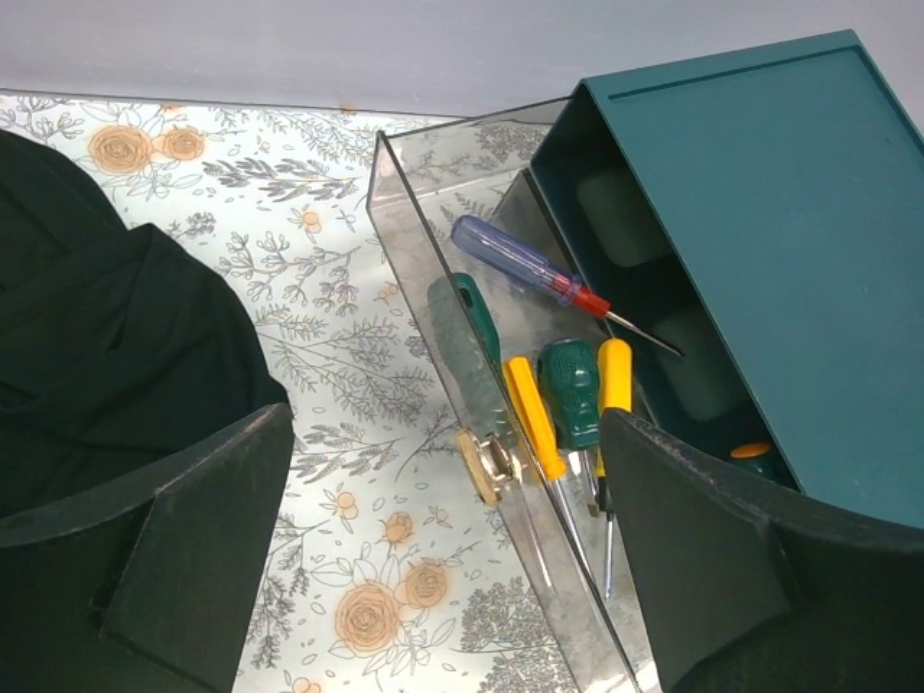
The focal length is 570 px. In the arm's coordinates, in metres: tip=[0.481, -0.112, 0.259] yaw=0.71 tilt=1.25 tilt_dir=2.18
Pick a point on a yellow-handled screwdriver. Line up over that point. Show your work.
Yellow-handled screwdriver: pixel (614, 357)
Where the gripper would land: (344, 503)
Error right in the picture ~ 0.135 m
Error up in the picture ~ 0.076 m
Picture right, in the arm's axes = (cos(yaw), sin(yaw)) = (cos(0.71), sin(0.71)) = (0.758, 0.652)
Picture up, in the arm's axes = (-sin(yaw), cos(yaw)) = (-0.652, 0.758)
Move = error right * picture right + error up * picture up = 0.135 * (0.758, 0.652) + 0.076 * (-0.652, 0.758) = (0.053, 0.146) m
Goal = tip + move = (0.481, -0.112) + (0.053, 0.146) = (0.534, 0.034) m
Distance to move = sqrt(0.053**2 + 0.146**2) = 0.155 m
Already lined up (within 0.02 m)? 0.155 >= 0.02, so no
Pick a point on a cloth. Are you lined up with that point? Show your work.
Cloth: pixel (133, 357)
Where the gripper would land: (344, 503)
Error right in the picture ~ -0.127 m
Error up in the picture ~ 0.071 m
Picture right, in the arm's axes = (cos(yaw), sin(yaw)) = (cos(0.71), sin(0.71)) = (0.758, 0.652)
Picture up, in the arm's axes = (-sin(yaw), cos(yaw)) = (-0.652, 0.758)
Move = error right * picture right + error up * picture up = -0.127 * (0.758, 0.652) + 0.071 * (-0.652, 0.758) = (-0.143, -0.029) m
Goal = tip + move = (0.481, -0.112) + (-0.143, -0.029) = (0.338, -0.141) m
Distance to move = sqrt((-0.143)**2 + (-0.029)**2) = 0.146 m
Lined up (within 0.02 m)? 0.146 >= 0.02, so no
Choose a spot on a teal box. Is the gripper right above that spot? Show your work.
Teal box: pixel (732, 195)
Where the gripper would land: (344, 503)
Error right in the picture ~ 0.179 m
Error up in the picture ~ 0.153 m
Picture right, in the arm's axes = (cos(yaw), sin(yaw)) = (cos(0.71), sin(0.71)) = (0.758, 0.652)
Picture up, in the arm's axes = (-sin(yaw), cos(yaw)) = (-0.652, 0.758)
Move = error right * picture right + error up * picture up = 0.179 * (0.758, 0.652) + 0.153 * (-0.652, 0.758) = (0.036, 0.233) m
Goal = tip + move = (0.481, -0.112) + (0.036, 0.233) = (0.517, 0.121) m
Distance to move = sqrt(0.036**2 + 0.233**2) = 0.236 m
Lined up (within 0.02 m)? 0.236 >= 0.02, so no
